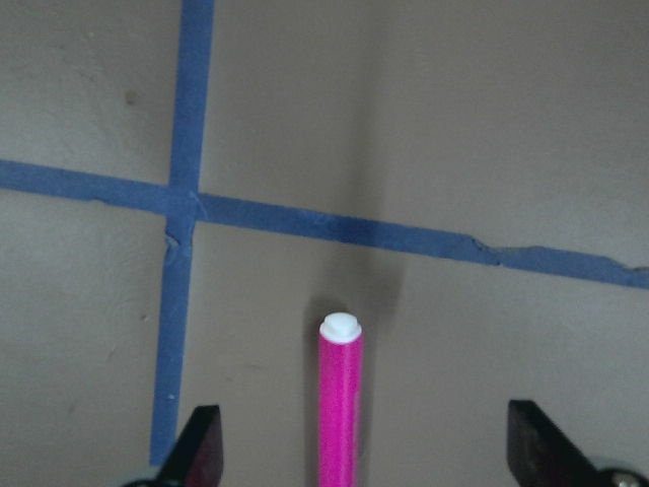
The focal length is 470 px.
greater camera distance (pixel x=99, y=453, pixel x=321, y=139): pixel x=99, y=453
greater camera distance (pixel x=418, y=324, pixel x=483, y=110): pixel x=418, y=324
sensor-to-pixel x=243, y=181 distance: 6 inches
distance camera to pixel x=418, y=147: 6 inches
